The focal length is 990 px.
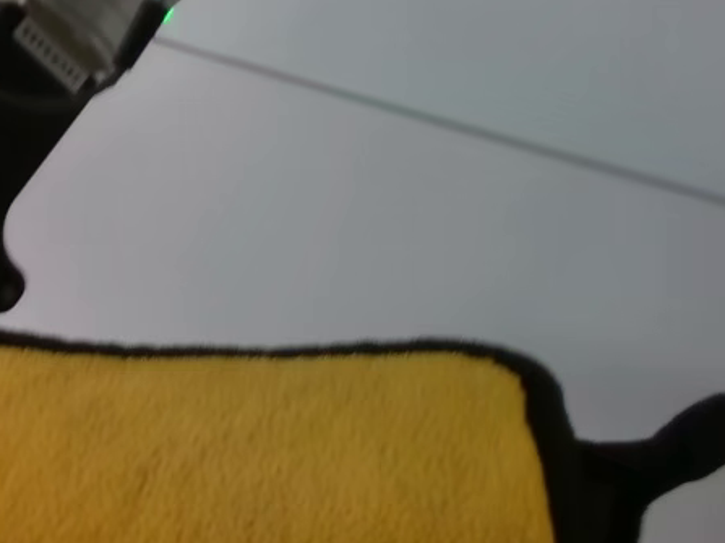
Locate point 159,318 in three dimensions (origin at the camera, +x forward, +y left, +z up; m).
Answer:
(0.578, 0.118, -0.028)

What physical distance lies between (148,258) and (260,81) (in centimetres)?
14.1

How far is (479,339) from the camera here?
536 millimetres

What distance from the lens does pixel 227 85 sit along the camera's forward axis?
0.651 metres

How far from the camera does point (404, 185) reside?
591 mm

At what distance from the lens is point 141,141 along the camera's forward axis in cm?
64.1

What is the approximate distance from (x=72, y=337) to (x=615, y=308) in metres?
0.308

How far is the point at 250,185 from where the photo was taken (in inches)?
24.05

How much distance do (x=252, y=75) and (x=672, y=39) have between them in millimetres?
265

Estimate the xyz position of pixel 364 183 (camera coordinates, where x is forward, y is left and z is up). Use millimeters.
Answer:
(596, -1, 53)

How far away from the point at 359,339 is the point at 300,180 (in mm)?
115

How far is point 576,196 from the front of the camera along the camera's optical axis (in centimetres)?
56.5

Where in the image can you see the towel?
(188, 516)

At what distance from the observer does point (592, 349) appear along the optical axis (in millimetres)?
521

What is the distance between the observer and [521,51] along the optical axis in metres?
0.621
